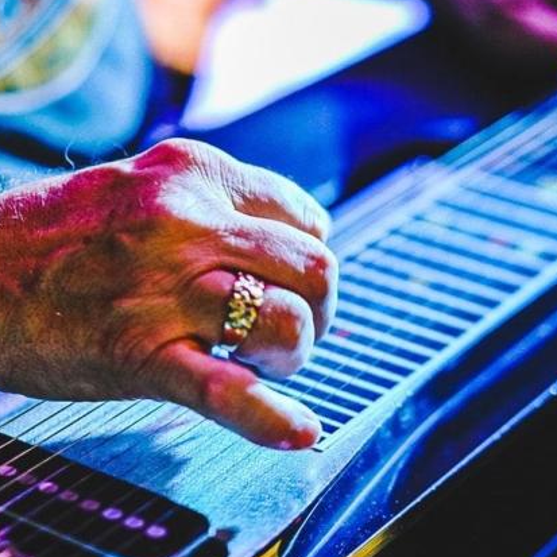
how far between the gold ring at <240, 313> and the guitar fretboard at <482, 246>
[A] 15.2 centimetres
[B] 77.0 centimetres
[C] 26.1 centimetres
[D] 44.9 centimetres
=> A
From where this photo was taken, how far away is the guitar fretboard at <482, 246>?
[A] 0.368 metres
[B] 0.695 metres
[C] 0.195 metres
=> B
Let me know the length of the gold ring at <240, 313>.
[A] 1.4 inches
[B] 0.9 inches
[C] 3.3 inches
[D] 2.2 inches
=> B
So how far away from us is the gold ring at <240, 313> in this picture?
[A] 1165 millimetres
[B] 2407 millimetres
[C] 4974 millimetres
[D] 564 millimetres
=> D
